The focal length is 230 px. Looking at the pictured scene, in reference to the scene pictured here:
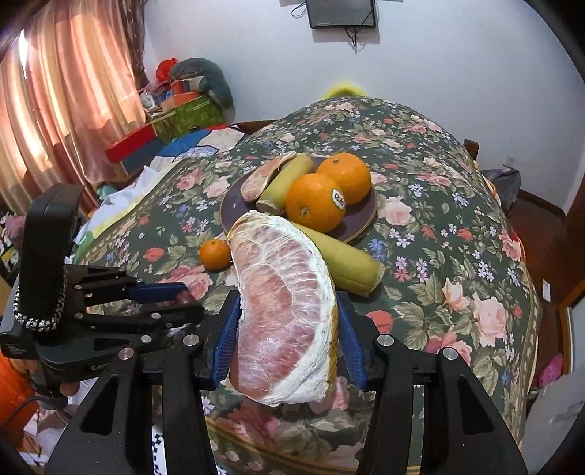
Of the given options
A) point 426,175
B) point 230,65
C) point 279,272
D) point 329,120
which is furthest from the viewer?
point 230,65

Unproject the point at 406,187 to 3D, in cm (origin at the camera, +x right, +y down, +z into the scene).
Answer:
(16.4, -7.5, 27.2)

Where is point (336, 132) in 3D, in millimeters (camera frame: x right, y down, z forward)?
(122, -261, 486)

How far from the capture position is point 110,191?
1.228 meters

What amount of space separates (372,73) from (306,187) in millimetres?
1372

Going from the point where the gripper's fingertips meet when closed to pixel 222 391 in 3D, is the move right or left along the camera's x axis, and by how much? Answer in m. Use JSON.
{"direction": "left", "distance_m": 0.047}

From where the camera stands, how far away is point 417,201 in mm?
255

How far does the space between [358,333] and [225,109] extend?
192.7 cm

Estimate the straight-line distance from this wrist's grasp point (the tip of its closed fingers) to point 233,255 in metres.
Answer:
0.043

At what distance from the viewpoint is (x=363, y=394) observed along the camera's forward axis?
0.126 metres

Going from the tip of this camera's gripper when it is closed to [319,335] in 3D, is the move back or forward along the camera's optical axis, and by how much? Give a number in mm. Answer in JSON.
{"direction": "back", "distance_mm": 34}

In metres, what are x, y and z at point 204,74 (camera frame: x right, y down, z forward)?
(-0.596, -1.228, 1.240)

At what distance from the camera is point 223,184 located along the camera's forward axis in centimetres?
34.1

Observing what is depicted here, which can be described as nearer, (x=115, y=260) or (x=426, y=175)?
(x=115, y=260)

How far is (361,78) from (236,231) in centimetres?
146.5

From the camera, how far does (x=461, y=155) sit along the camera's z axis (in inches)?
16.13

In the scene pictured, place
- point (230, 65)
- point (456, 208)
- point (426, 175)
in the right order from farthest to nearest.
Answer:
point (230, 65), point (426, 175), point (456, 208)

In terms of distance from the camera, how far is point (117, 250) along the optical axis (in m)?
0.269

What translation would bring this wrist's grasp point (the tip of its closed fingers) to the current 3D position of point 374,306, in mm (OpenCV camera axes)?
(74, 18, 48)

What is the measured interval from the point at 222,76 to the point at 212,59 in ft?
0.650

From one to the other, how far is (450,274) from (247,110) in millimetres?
1776

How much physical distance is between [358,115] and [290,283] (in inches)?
22.58

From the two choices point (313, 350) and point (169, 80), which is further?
point (169, 80)

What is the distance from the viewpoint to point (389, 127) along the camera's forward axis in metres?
0.484

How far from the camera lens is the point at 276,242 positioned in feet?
0.418

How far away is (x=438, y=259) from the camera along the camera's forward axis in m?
0.198

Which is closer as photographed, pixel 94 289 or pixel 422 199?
pixel 94 289
